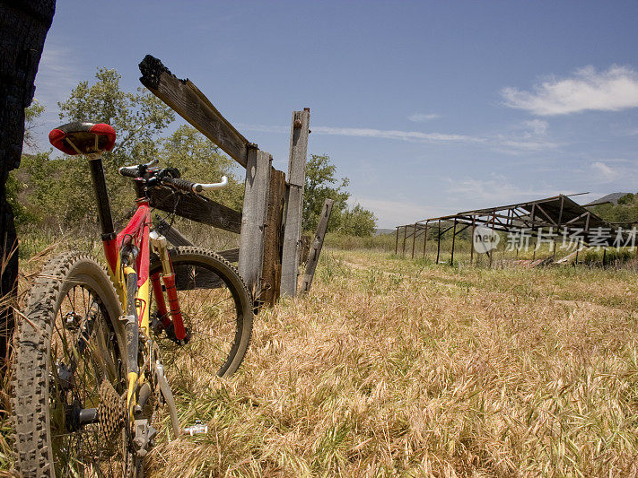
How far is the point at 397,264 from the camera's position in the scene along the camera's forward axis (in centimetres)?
1791

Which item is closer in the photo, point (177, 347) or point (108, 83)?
point (177, 347)

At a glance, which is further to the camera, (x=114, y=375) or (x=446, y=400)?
(x=446, y=400)

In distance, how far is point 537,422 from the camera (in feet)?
7.51

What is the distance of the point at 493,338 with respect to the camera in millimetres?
3757

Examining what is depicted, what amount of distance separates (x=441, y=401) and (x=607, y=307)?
6476 mm

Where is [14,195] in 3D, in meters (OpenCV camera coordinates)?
(-7.63, -1.10, 10.34)

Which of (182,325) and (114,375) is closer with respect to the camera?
(114,375)

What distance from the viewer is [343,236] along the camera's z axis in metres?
49.4

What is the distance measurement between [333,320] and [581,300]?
6196mm

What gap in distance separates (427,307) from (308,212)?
4651cm

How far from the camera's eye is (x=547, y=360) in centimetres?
333

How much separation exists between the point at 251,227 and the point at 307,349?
4.56 feet

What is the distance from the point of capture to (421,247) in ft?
177

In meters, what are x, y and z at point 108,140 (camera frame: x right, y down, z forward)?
(-0.78, -0.36, 1.52)

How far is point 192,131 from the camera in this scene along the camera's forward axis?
32.2m

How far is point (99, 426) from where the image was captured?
5.23 ft

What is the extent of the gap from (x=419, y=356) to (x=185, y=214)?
2152 millimetres

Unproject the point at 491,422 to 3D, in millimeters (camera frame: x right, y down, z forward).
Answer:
(955, 1021, 2328)

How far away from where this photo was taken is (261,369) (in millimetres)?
2879

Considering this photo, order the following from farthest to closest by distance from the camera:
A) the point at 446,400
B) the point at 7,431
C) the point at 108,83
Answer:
the point at 108,83
the point at 446,400
the point at 7,431

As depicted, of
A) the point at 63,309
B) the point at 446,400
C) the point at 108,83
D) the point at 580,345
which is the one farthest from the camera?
the point at 108,83

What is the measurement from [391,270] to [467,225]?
7.13 m
